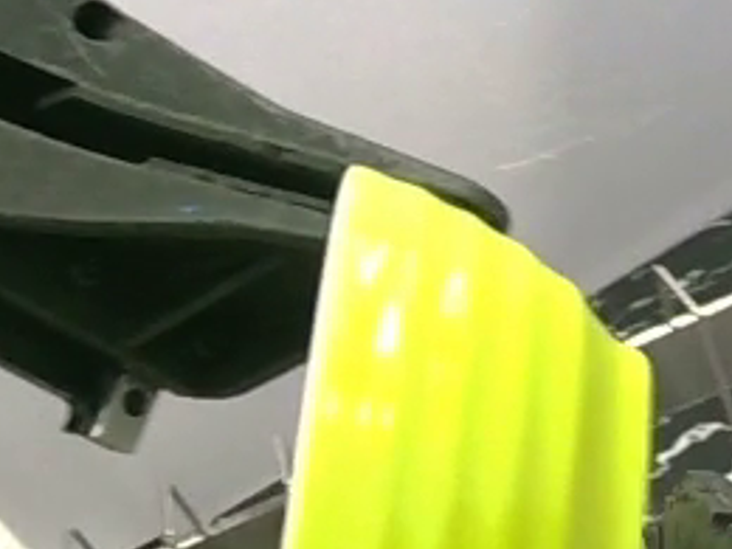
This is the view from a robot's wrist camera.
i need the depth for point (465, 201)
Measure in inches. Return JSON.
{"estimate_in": 7.9}

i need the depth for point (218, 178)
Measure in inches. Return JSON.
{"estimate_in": 8.2}

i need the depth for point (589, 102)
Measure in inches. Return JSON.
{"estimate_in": 37.9}

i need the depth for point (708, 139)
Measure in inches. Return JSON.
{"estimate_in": 40.2}

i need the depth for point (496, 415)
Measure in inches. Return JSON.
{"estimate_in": 5.8}

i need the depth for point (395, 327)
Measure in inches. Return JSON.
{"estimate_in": 5.8}

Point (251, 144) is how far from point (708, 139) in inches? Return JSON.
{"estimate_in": 34.4}

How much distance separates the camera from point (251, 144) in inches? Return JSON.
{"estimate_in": 8.2}

